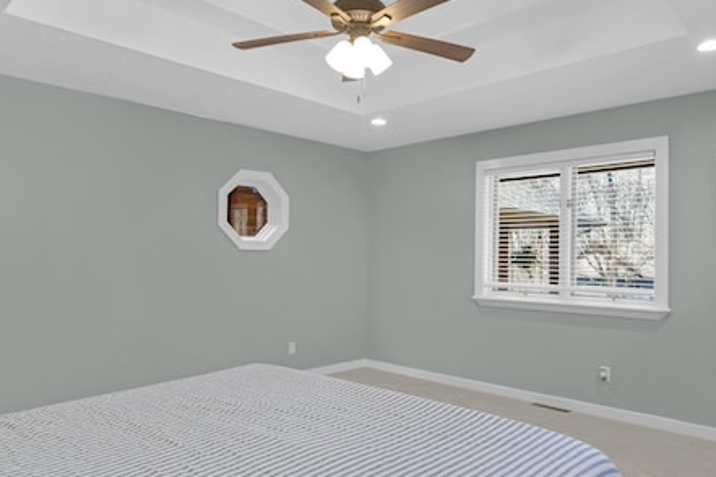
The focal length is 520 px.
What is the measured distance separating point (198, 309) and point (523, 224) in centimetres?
283

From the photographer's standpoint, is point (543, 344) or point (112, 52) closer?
point (112, 52)

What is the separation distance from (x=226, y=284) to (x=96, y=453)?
3.04 m

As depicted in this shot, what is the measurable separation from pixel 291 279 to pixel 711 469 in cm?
355

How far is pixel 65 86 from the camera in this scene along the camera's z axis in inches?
149

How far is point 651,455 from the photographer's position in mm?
3068

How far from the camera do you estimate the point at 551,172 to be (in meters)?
4.28

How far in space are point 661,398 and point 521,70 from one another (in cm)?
249

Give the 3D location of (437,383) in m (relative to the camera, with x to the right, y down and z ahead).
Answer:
(0.76, 1.37, 4.87)

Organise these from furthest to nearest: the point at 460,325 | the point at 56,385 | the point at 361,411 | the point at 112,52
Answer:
the point at 460,325 → the point at 56,385 → the point at 112,52 → the point at 361,411

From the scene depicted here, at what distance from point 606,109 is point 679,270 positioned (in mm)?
1321

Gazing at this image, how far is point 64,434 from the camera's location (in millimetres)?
1757

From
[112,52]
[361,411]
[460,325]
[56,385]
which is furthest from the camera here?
[460,325]

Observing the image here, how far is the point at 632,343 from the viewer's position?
3.71 m

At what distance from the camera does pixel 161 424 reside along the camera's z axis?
6.02 ft

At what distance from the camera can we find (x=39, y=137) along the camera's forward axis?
12.1 ft

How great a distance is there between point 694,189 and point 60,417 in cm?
382

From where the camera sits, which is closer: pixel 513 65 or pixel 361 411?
pixel 361 411

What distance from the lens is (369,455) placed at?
1.51 metres

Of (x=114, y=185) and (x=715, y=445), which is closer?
(x=715, y=445)

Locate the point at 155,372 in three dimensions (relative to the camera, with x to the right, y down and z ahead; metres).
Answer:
(-1.55, 1.04, 4.16)

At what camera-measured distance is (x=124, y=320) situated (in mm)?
4029

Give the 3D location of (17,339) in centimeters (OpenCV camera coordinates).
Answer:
(-221, 66, 359)
